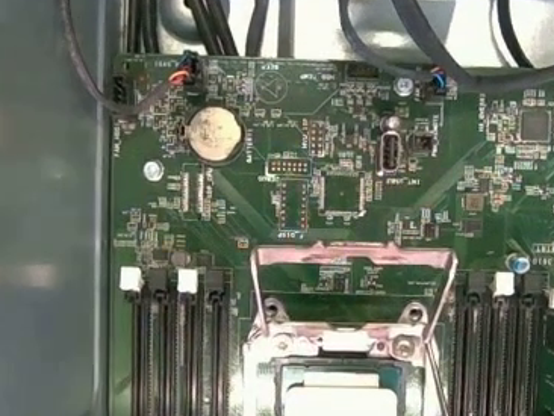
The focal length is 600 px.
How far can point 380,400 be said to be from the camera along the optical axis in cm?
22.3

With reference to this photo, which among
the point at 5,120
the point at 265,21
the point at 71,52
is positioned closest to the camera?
the point at 5,120

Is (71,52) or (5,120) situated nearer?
(5,120)

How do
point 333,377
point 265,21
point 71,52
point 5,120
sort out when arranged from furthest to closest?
point 265,21, point 333,377, point 71,52, point 5,120

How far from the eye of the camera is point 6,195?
168mm

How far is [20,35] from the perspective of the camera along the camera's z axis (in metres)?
0.175

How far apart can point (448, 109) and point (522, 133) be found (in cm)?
3.1

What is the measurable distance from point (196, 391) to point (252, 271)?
5.2cm

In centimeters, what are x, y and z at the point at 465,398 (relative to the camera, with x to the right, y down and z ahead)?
(7.4, 7.5, 22.6)

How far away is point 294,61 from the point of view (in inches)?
9.28

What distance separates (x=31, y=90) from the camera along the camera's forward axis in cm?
18.2

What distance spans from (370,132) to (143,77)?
90 mm

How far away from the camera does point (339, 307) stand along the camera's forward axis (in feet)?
0.765

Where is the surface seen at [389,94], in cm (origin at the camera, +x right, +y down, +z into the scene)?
(4.4, -4.4, 23.3)

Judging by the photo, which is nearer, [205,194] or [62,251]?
[62,251]

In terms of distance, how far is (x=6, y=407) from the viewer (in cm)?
16.7

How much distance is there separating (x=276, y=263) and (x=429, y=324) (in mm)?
65

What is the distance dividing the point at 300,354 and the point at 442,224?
0.247 feet

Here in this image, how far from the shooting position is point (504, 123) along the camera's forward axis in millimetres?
230

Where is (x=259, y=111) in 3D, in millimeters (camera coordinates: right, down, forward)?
(-6, -37, 236)

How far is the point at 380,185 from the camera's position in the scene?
0.764 feet

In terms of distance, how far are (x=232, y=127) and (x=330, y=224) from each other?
5.2cm
